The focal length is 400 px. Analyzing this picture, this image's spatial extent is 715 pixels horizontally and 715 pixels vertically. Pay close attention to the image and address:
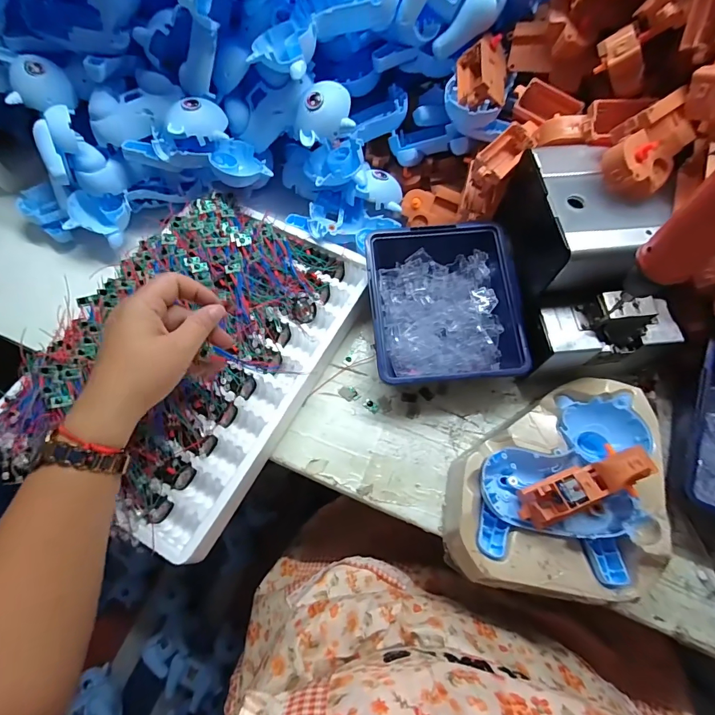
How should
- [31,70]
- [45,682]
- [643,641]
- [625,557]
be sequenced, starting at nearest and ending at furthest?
[45,682] < [625,557] < [643,641] < [31,70]

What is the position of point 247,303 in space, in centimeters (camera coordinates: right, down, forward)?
(-11.6, -5.7, 41.3)

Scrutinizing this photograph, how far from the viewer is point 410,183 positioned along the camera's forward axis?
514 millimetres

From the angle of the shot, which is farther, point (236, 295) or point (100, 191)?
point (100, 191)

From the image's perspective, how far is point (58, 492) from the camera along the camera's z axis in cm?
23.9

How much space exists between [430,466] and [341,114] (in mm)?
383

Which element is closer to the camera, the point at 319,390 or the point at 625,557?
the point at 625,557

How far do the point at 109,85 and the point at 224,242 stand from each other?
26.2 centimetres

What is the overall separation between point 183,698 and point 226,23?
1164 millimetres

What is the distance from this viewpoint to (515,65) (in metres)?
0.44

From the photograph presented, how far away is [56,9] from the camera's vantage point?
0.44 metres

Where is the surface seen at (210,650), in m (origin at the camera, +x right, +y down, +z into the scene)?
(-0.321, 0.637, 0.856)

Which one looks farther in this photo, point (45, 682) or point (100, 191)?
point (100, 191)

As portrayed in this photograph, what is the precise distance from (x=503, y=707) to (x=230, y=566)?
87.7 cm

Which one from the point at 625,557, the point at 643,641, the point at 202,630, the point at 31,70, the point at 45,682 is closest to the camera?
the point at 45,682

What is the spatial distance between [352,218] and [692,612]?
50.4 cm

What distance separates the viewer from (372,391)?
1.387 ft

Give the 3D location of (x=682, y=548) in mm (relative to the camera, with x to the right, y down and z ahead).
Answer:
(285, 168, 356)

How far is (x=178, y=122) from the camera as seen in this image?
41.9 centimetres

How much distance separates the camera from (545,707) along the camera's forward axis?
219 mm

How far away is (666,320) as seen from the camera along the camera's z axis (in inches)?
14.73

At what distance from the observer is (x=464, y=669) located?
23.3 cm

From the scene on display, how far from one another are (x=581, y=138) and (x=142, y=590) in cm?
115.9
